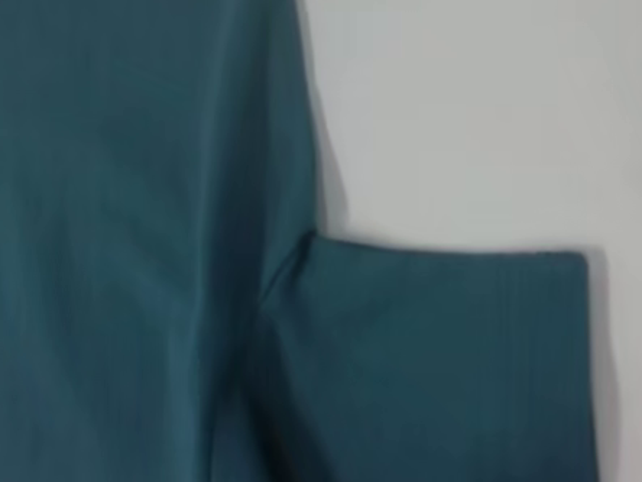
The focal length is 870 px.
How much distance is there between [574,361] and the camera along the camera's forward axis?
22.1 centimetres

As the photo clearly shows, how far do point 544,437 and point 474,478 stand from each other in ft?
0.065

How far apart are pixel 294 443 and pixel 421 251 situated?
0.064 metres

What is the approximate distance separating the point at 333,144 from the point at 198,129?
0.174ft

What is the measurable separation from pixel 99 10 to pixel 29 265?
0.108m

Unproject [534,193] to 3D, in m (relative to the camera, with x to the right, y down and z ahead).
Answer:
(0.058, -0.013, 0.242)

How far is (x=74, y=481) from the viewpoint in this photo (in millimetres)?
270

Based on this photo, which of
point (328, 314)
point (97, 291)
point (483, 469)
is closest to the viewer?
point (483, 469)

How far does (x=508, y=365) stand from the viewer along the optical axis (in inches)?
8.94

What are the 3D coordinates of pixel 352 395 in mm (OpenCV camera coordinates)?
(8, 42, 242)

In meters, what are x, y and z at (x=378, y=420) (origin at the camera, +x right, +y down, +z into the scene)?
(0.015, 0.048, 0.236)

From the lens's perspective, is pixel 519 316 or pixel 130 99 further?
pixel 130 99

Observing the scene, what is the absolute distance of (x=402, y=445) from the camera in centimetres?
23.1

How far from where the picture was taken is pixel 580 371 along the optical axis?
0.219 meters

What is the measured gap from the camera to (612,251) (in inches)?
8.97

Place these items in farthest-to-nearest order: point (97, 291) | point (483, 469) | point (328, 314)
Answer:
1. point (97, 291)
2. point (328, 314)
3. point (483, 469)

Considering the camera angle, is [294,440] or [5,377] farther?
[5,377]

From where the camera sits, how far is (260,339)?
0.258 metres

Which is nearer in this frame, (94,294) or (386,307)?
(386,307)

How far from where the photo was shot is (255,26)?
0.307 metres

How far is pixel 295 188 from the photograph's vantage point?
0.273 meters

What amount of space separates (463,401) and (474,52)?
10.6 centimetres

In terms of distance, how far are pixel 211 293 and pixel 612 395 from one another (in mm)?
120
